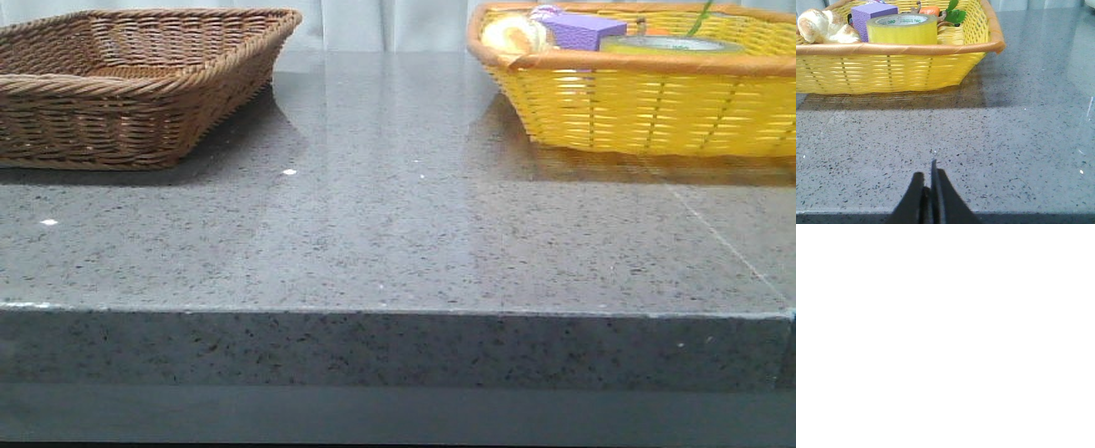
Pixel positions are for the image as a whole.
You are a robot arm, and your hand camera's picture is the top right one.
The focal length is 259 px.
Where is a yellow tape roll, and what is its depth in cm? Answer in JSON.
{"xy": [902, 29], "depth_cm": 36.0}
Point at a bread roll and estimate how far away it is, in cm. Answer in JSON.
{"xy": [821, 27], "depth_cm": 39.1}
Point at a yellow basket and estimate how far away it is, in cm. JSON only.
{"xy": [880, 69], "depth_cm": 26.2}
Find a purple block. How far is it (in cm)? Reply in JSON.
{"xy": [867, 15], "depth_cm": 43.0}
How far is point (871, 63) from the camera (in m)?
0.26
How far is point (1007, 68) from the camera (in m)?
0.37
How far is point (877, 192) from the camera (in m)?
0.19
